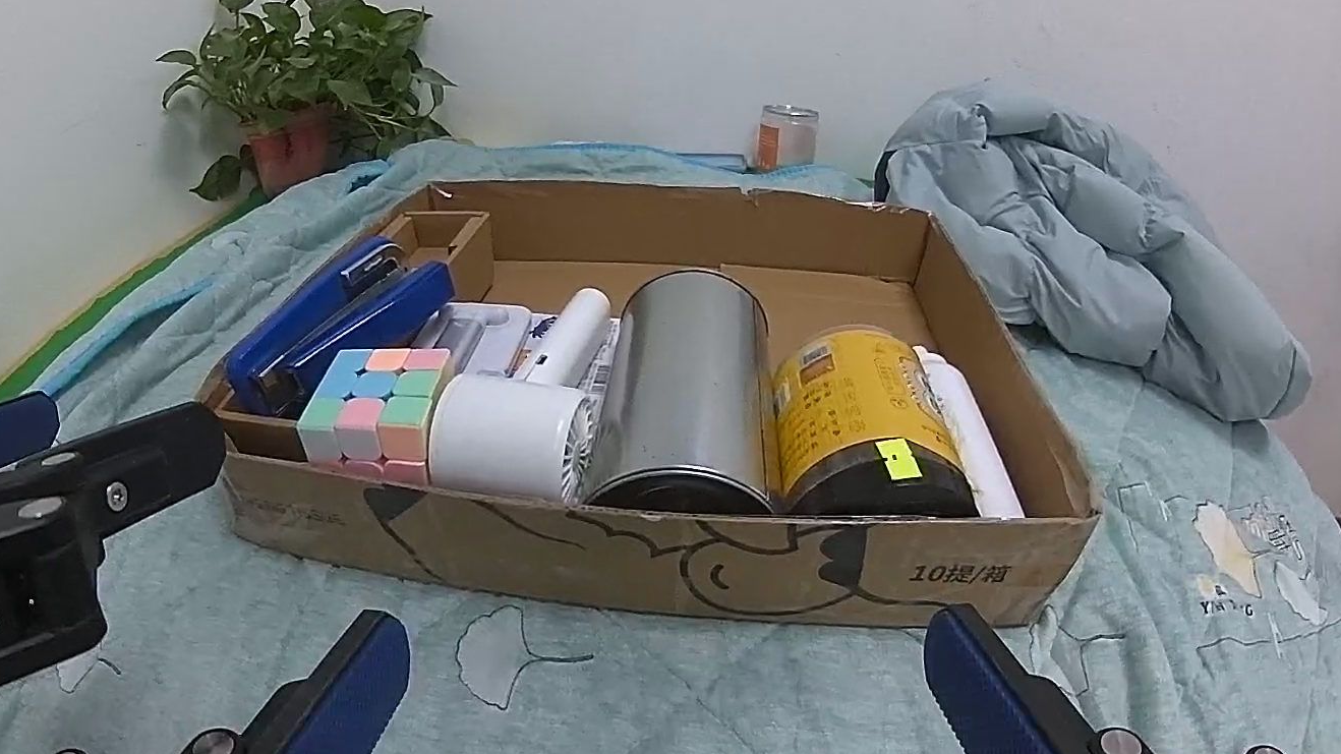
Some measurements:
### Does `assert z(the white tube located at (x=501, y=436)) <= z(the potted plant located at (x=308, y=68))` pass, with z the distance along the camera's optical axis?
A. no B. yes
B.

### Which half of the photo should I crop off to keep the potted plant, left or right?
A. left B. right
B.

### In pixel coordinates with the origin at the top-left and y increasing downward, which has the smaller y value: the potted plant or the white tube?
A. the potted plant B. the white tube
A.

